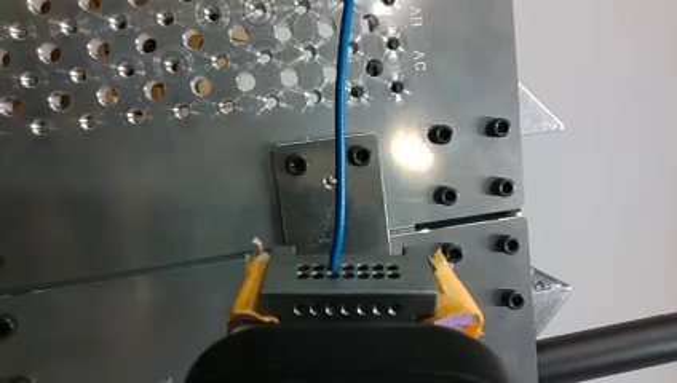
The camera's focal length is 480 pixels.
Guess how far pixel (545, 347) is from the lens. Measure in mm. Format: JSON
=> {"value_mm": 306}
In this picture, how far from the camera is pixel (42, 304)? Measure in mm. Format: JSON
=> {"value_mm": 218}
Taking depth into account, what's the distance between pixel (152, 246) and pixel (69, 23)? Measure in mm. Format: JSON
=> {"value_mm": 102}
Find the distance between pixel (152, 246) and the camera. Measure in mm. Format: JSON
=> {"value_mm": 222}
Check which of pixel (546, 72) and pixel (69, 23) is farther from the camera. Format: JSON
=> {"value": "pixel (546, 72)"}
